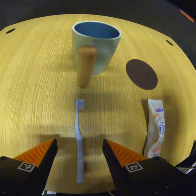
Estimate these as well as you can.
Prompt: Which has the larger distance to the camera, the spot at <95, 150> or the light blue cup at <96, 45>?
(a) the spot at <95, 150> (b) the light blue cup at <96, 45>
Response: a

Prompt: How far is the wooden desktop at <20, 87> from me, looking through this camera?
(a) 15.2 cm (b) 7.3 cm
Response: a

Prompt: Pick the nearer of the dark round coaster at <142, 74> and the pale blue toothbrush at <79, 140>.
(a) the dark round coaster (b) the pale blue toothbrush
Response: b

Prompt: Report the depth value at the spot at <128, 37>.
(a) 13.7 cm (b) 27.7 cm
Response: b

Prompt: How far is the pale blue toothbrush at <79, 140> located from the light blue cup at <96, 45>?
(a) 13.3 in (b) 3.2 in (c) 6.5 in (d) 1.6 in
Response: c

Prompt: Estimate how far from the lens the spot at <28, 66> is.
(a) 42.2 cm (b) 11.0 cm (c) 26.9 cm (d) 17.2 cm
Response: d

